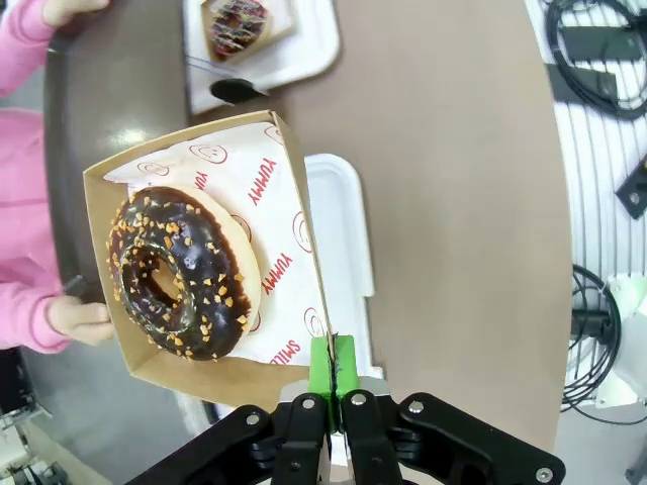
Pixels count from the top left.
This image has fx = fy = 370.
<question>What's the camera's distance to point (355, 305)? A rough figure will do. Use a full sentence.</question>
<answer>The distance between the lens and point (355, 305) is 0.48 metres.</answer>
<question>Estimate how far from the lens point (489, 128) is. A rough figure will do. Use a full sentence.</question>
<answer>In this image, the depth of point (489, 128) is roughly 0.38 metres.</answer>
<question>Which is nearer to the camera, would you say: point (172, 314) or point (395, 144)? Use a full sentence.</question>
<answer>Between point (172, 314) and point (395, 144), the one that comes first in depth is point (172, 314).</answer>
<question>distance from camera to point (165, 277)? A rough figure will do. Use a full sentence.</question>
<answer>The estimated depth of point (165, 277) from the camera is 0.18 metres.</answer>
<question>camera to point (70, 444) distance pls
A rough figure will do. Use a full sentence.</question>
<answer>From where the picture was taken, point (70, 444) is about 3.05 metres away.</answer>
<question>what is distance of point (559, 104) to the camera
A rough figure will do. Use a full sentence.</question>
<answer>Point (559, 104) is at a depth of 0.45 metres.</answer>
